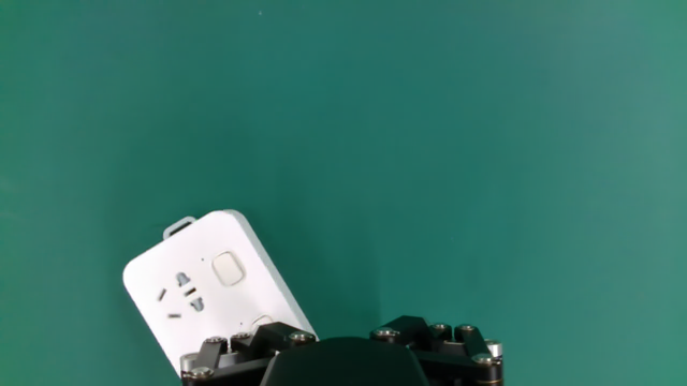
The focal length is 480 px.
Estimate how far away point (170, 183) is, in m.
0.304
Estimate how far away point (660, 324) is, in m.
0.299
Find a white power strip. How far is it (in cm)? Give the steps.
Pixel: (204, 282)
Endpoints: (154, 333), (271, 262)
Apparent span = √((271 - 154)² + (333 - 262)²) = 137 px
True span ≈ 7.7 cm
Distance = focal length × true span / apparent span = 480 × 7.7 / 137 = 27.0 cm
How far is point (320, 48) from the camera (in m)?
0.305
